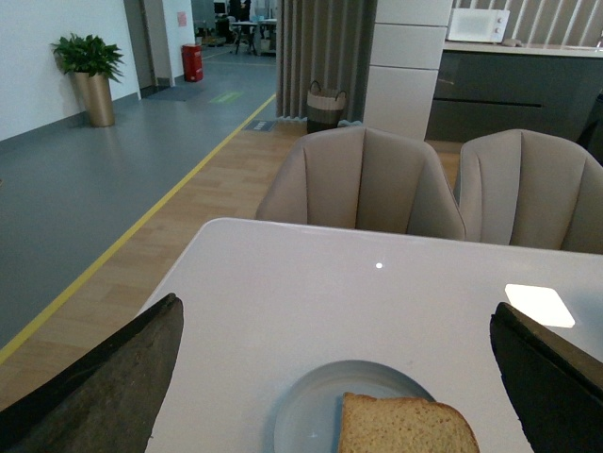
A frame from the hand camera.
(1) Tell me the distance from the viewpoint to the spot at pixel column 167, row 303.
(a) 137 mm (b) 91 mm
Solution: (b) 91 mm
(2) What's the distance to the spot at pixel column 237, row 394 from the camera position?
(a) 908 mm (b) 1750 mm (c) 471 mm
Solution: (c) 471 mm
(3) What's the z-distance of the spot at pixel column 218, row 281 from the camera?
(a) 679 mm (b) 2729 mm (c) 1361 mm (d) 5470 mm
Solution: (a) 679 mm
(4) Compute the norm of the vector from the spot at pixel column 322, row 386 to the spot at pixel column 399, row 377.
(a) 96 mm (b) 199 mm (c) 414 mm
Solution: (a) 96 mm
